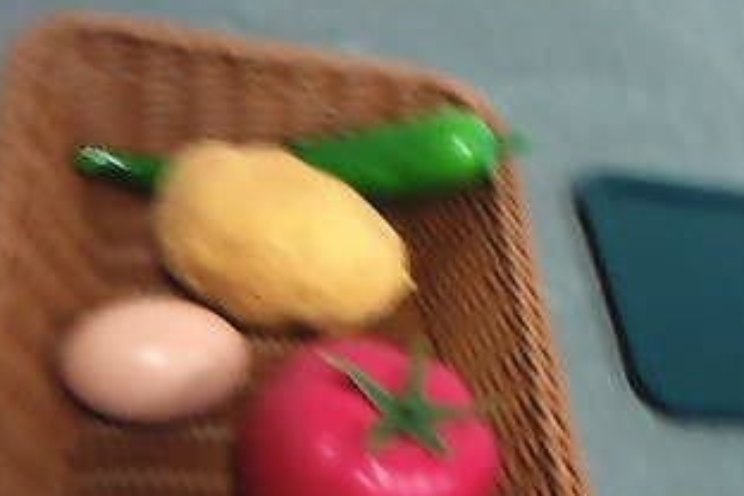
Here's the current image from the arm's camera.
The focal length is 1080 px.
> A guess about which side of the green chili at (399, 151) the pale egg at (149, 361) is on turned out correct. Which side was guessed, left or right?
left
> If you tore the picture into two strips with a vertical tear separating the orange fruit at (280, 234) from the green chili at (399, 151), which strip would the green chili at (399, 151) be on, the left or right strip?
right
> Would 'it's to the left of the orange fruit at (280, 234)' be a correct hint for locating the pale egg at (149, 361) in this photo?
yes
